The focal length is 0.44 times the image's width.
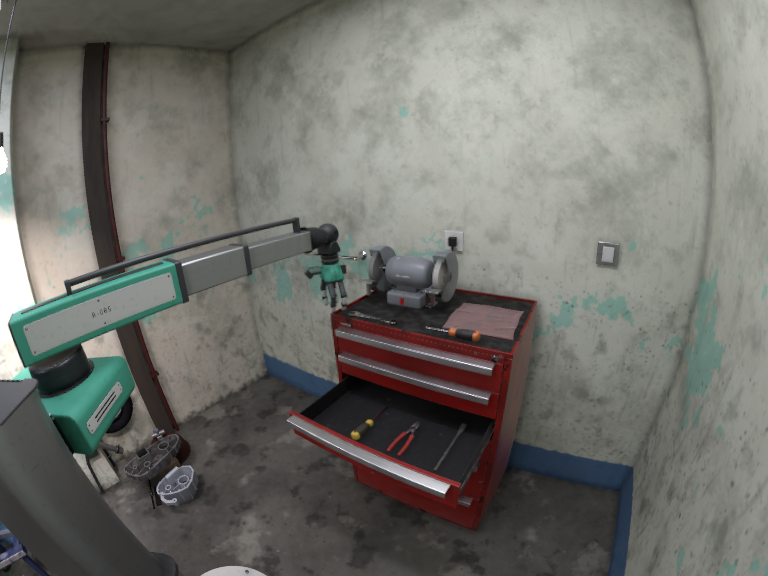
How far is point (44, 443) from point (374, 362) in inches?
40.53

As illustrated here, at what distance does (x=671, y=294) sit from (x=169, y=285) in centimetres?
155.9

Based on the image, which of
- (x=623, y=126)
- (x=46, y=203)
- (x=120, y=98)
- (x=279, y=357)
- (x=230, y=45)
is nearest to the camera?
(x=623, y=126)

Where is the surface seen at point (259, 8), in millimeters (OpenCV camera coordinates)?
(-672, -1508, 1287)

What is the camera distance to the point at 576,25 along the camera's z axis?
32.08 inches

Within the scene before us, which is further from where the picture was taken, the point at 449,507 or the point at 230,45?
the point at 230,45

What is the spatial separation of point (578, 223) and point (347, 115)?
1.138m

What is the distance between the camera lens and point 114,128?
51.65 inches

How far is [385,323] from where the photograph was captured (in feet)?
3.843

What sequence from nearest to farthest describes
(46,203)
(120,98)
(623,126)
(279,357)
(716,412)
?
(716,412), (623,126), (46,203), (120,98), (279,357)

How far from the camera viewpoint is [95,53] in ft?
3.381

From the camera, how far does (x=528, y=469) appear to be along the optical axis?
4.921ft

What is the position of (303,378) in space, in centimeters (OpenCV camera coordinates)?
(-57.9, 65.1, 231.6)

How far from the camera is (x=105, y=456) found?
133.9 cm

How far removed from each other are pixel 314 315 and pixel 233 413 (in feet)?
3.146

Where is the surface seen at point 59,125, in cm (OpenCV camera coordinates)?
(-170.3, -85.3, 102.4)

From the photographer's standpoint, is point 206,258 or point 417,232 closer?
point 206,258

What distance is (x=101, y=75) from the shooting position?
3.721ft

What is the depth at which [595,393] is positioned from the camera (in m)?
1.205

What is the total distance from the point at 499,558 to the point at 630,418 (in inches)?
32.80

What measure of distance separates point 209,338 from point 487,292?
1833 mm

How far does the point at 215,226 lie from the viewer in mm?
2040

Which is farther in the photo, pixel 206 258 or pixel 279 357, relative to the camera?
pixel 279 357
